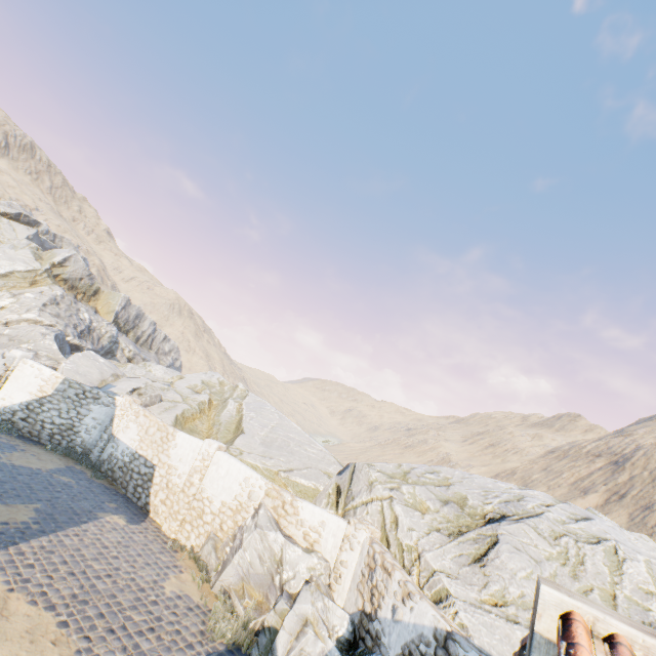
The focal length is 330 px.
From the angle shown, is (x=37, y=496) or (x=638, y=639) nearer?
(x=638, y=639)

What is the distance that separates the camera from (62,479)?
12.2 m

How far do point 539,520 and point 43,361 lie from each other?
82.7ft

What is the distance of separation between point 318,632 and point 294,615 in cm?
61

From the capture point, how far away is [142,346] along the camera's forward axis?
127ft

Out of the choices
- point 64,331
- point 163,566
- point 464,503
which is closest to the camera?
point 163,566

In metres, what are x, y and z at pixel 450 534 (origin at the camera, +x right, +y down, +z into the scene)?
(3.46, 5.83, 9.27)

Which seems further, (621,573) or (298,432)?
(298,432)

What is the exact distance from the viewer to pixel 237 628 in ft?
25.7

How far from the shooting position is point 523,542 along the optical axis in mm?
9039

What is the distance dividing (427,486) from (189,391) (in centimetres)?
1788

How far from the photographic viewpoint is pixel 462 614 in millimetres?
6344

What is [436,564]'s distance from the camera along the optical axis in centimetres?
775

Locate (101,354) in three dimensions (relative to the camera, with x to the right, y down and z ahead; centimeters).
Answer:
(-2135, 247, 3098)

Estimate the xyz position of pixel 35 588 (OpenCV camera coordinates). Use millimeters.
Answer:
(-5987, 5337, 6711)

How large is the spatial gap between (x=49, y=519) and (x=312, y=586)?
7719 mm

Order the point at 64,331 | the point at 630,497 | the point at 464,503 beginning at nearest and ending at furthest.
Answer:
the point at 464,503
the point at 64,331
the point at 630,497

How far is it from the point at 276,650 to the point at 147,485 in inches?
338

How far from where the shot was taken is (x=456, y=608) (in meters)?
6.49

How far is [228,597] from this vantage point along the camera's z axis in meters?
8.67

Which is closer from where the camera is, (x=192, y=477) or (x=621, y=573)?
(x=621, y=573)

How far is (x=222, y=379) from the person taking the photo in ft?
94.2

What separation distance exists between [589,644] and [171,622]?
8.92 meters
